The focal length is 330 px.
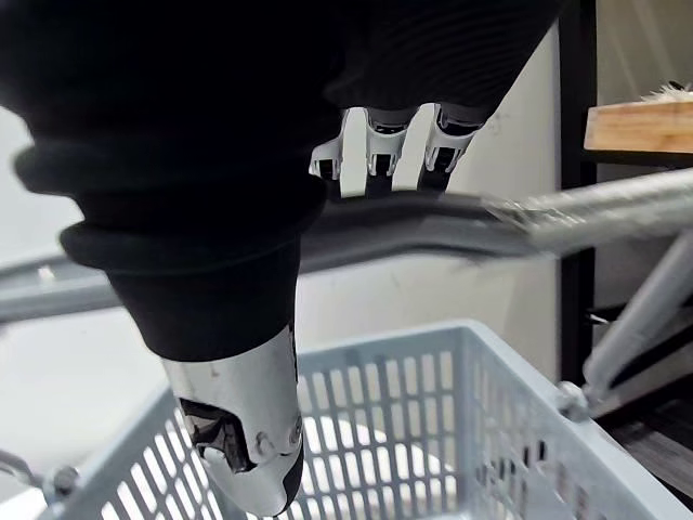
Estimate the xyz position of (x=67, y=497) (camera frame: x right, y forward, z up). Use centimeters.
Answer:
(-14.6, 17.2, -12.2)

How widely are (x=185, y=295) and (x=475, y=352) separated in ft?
0.81

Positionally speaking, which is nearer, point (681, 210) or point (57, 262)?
point (681, 210)

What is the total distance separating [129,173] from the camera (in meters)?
0.05

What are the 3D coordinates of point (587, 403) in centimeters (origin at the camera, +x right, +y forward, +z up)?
(12.9, 16.7, -6.8)

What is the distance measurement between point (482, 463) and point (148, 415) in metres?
0.26

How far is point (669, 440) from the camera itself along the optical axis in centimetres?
84.6

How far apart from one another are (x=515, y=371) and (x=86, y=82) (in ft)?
0.78

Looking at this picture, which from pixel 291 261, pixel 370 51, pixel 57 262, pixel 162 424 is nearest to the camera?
pixel 370 51

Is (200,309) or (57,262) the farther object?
(57,262)

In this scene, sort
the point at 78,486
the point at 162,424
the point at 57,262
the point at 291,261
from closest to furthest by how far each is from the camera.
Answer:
1. the point at 291,261
2. the point at 57,262
3. the point at 78,486
4. the point at 162,424

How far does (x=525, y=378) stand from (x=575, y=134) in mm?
616

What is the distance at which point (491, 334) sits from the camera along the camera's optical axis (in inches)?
10.12

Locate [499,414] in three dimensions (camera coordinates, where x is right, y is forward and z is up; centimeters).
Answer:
(11.5, 23.0, -10.1)

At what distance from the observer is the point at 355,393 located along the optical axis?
0.30 m

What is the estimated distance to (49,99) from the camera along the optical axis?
0.04m

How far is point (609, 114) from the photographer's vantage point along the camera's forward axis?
1.757ft

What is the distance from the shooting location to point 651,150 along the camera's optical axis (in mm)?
467

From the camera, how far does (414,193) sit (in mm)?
108

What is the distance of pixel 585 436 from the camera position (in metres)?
0.15

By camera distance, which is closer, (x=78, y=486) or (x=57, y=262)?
(x=57, y=262)

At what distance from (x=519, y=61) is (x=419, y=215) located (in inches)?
1.83

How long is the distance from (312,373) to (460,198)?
215mm
